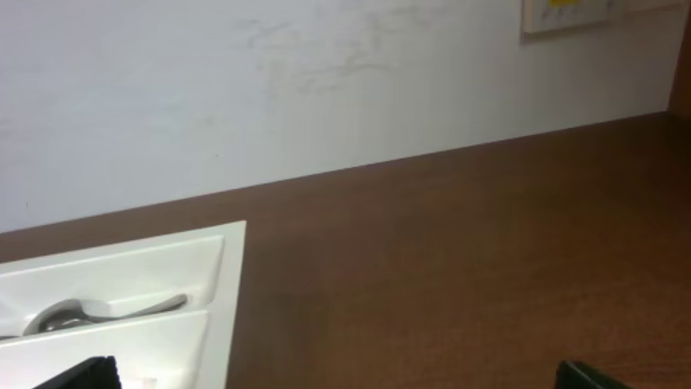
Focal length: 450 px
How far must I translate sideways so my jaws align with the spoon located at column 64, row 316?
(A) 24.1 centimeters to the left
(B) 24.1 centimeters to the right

(A) 24.1 centimeters to the left

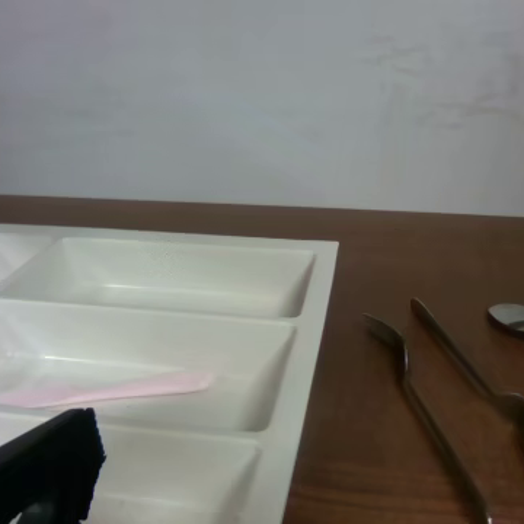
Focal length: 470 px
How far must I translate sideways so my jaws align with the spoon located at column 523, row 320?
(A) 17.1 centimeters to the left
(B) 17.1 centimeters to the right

(B) 17.1 centimeters to the right

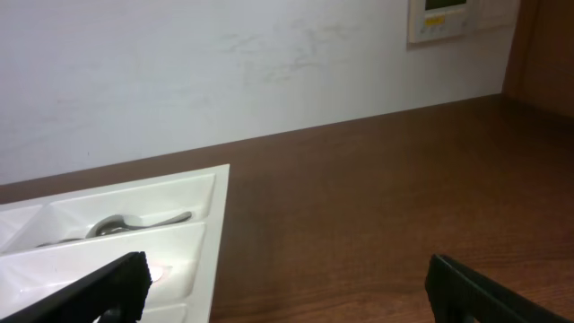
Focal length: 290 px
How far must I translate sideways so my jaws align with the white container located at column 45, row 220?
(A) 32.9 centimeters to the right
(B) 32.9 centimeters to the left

(B) 32.9 centimeters to the left

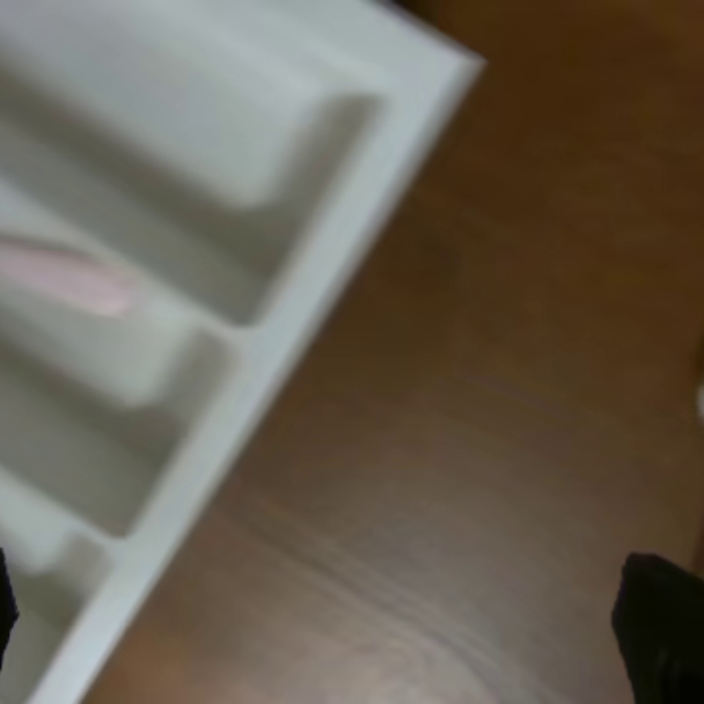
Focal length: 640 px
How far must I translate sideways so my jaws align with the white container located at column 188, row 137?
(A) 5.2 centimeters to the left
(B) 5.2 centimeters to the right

(A) 5.2 centimeters to the left

